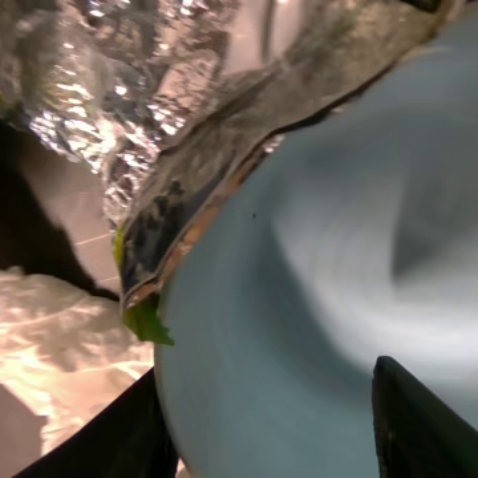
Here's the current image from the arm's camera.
how far do my fingers have to go to hit the foil, each way
Measure in cm. Answer in JSON. Use signs: + is right and up and forward. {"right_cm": -3.1, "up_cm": 6.5, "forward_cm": 2.4}
